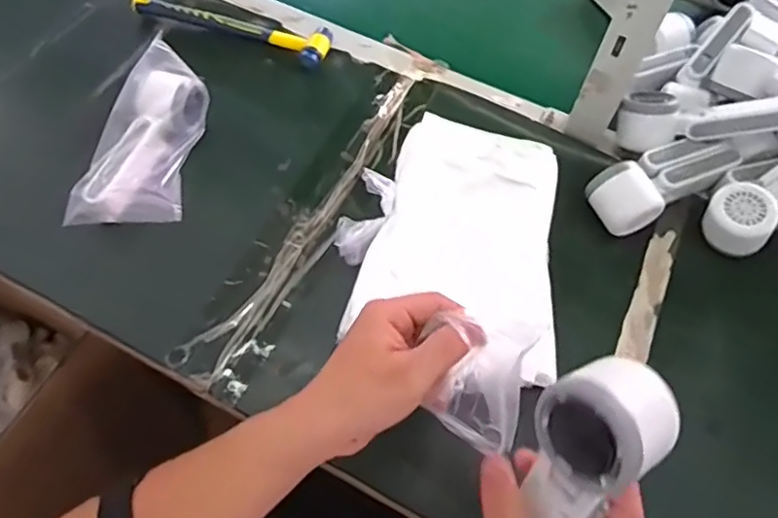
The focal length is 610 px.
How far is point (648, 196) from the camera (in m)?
0.581
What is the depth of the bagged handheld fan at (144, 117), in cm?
58.8
